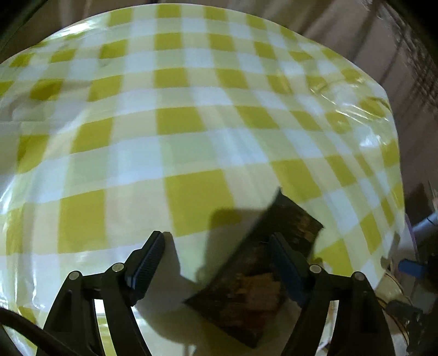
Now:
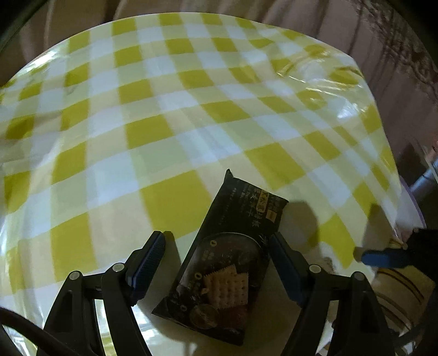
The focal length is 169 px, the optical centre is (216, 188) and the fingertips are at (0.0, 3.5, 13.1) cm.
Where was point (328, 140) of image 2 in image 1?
[347, 166]
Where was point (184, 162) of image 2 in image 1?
[212, 160]
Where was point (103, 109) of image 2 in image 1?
[136, 88]
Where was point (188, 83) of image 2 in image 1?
[224, 81]
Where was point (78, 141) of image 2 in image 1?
[105, 116]
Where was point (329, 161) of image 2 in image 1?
[344, 186]
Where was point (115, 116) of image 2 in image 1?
[147, 98]
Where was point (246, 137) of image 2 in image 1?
[273, 147]
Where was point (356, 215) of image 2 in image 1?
[359, 243]
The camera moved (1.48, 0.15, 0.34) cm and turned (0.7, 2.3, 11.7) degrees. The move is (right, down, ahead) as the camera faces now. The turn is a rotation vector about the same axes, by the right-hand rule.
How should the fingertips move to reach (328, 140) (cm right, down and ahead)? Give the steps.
Same point in image 1: (347, 166)
Lens distortion: too large to triangulate
Estimated depth ≈ 22.4 cm
Right of the camera ≈ 18.3 cm
Down from the camera ≈ -7.8 cm
Offset = (right, down, depth) - fingertips = (18.3, -7.8, 22.4) - (0.0, 3.5, 13.1) = (18.3, -11.3, 9.3) cm
Between the fingers? no
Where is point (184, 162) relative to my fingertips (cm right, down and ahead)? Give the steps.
Same point in image 1: (212, 160)
Lens distortion: small
With the camera's turn undone = (212, 160) rotated by (-0.7, -2.3, -11.7) degrees = (200, 164)
Parallax in x = 200 - 184 = 16 px
Pixels from centre = 200 - 216 = -16 px
Depth = (focal length * move right - pixels from centre * move ahead) / parallax = (169 * 1.48 - (-16) * 0.34) / 16 = (250.12 - (-5.44)) / 16 = 255.56 / 16 = 16.0 cm
Right of the camera = (x - centre x) * depth / focal length = (184 - 216) * 16.0 / 169 = -3.0 cm
Down from the camera = (y - centre y) * depth / focal length = (162 - 188) * 16.0 / 169 = -2.5 cm
Offset = (right, down, depth) - fingertips = (-3.0, -2.5, 16.0) - (0.0, 3.5, 13.1) = (-3.0, -6.0, 2.9) cm
Between the fingers? no
